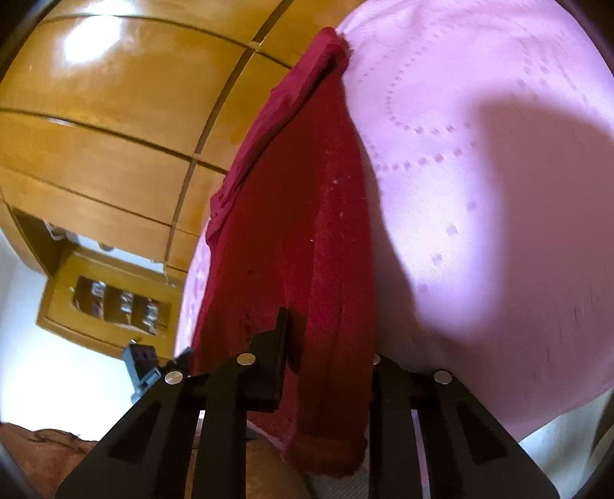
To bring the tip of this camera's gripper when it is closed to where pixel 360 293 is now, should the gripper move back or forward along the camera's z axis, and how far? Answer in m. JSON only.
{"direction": "back", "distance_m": 0.043}

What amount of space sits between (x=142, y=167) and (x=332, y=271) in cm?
80.1

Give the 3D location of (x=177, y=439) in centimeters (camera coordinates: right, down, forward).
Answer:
(-3.4, 4.8, 4.1)

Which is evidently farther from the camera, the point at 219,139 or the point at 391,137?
the point at 219,139

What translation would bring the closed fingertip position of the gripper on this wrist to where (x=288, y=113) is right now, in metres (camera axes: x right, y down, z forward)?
(-0.023, -0.197, 0.102)

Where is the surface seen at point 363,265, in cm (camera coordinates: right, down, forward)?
(2.2, 0.3, 9.0)

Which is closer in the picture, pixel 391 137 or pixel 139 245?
pixel 391 137

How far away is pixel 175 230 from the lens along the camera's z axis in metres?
0.883

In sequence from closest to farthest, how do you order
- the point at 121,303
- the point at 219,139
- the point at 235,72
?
the point at 235,72 → the point at 219,139 → the point at 121,303

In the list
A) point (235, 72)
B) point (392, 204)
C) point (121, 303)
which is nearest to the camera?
point (392, 204)

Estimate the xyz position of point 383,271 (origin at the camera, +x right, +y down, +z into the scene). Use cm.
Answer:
(3.0, 0.6, 9.0)

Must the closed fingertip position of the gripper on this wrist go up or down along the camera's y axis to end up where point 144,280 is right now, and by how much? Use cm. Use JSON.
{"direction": "down", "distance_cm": 22.4}

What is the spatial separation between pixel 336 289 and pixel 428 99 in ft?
0.332

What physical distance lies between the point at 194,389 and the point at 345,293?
0.064 metres

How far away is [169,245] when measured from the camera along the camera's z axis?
96.9 centimetres

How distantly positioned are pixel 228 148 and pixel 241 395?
65.6 centimetres

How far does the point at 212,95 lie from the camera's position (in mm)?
436

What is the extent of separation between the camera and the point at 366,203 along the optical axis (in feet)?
0.332

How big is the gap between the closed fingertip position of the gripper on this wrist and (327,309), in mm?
45

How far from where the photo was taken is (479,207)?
6.0cm

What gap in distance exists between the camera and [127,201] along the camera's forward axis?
2.344 feet

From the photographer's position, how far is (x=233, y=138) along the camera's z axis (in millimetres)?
560

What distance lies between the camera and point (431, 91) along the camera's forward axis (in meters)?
0.085

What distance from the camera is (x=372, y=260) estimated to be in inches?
3.53

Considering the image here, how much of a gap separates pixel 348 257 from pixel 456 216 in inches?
1.78

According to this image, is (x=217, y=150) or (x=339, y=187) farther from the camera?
(x=217, y=150)

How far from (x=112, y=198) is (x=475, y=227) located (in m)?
1.066
